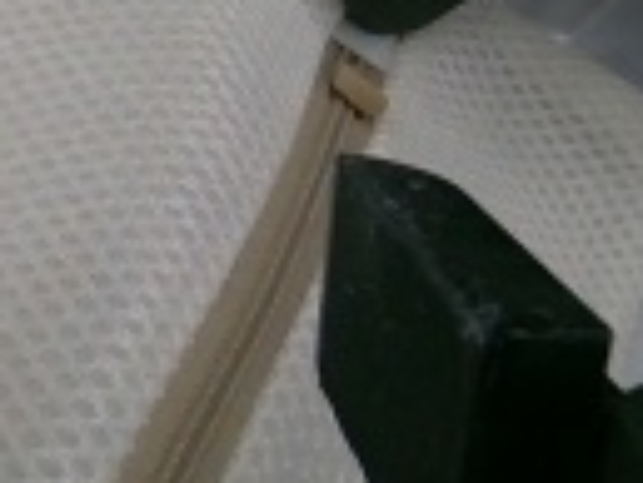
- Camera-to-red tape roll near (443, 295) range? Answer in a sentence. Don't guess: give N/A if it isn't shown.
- N/A
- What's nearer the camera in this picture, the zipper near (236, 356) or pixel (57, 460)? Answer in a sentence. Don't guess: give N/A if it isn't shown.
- Pixel (57, 460) is closest.
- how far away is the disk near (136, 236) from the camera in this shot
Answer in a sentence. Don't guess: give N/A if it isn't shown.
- N/A
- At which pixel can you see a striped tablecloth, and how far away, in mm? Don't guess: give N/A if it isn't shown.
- N/A
